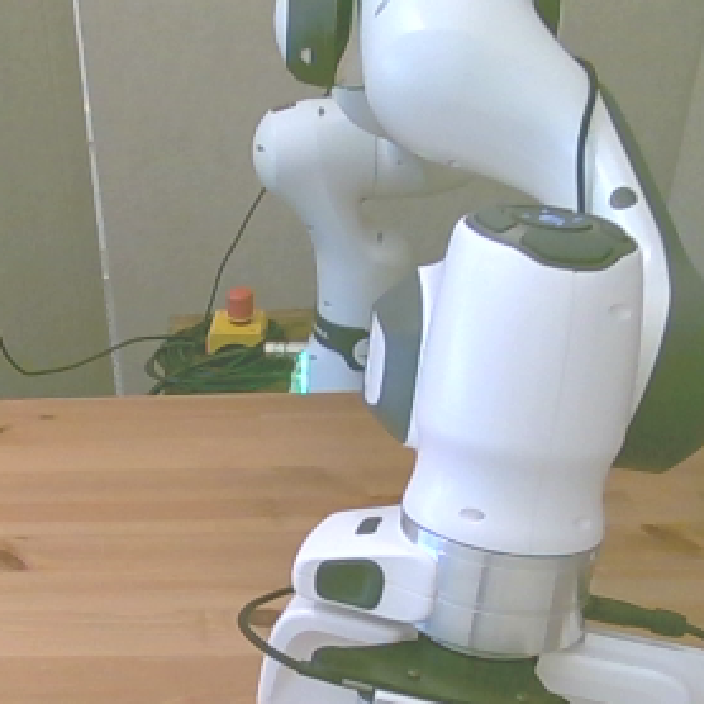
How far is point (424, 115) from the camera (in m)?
0.591
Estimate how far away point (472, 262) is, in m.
0.389
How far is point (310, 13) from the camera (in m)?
0.721
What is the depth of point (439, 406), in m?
0.405
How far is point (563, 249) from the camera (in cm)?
37.7
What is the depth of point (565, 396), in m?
0.380
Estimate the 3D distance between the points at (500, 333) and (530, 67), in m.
0.259
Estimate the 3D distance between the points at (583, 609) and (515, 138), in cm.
29.3
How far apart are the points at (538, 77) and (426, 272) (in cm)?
17.1
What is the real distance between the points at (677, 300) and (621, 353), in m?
0.117
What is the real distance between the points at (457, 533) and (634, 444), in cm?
13.1
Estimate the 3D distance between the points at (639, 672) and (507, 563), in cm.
8.2
